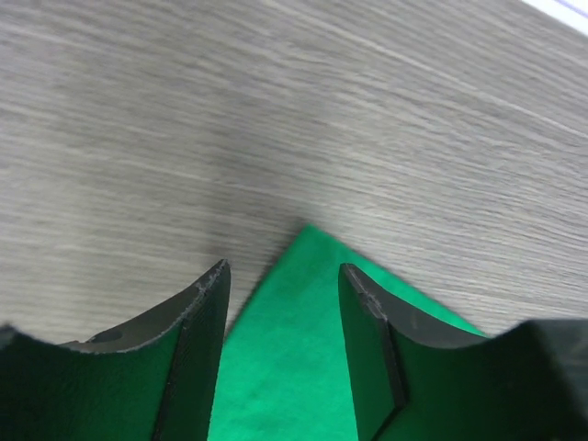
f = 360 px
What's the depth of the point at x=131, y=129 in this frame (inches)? The point at x=131, y=129 sits about 5.2 inches away.
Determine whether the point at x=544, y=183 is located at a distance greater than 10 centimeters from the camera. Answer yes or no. Yes
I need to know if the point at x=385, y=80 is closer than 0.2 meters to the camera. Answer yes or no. Yes
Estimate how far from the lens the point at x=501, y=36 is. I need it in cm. Roughly 16.1 centimeters from the viewpoint.
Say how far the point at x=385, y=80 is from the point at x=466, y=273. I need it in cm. Roughly 10.5 centimeters.
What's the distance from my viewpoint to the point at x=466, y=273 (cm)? About 18.5 centimeters.
